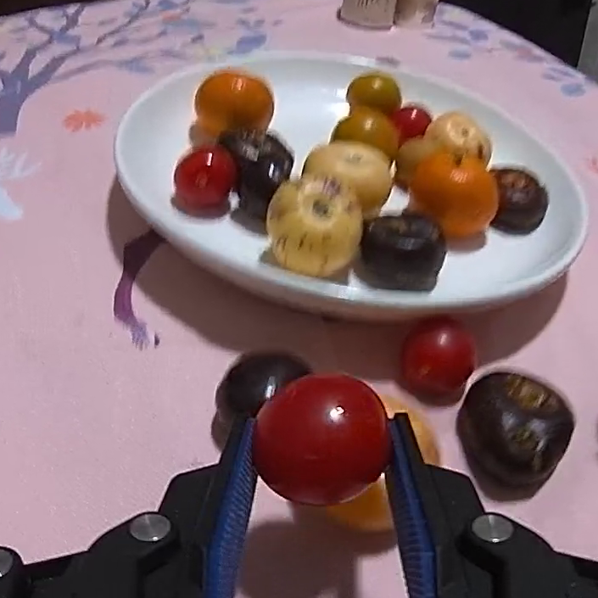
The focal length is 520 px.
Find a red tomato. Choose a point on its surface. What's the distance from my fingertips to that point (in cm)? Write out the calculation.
Where the fingertips would meet: at (317, 438), depth ≈ 13.1 cm
Red tomato: at (321, 451), depth ≈ 10.7 cm
Forward = object depth - fingertip depth = 10.7 - 13.1 = -2.4 cm
Right of the fingertips ≈ 0.1 cm
Down from the fingertips ≈ -0.3 cm
Straight-line distance = sqrt(forward^2 + right^2 + down^2) = sqrt((-2.4)^2 + 0.1^2 + (-0.3)^2) = 2.4 cm
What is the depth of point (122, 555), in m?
0.071
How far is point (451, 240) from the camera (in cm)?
26.1
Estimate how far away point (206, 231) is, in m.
0.238
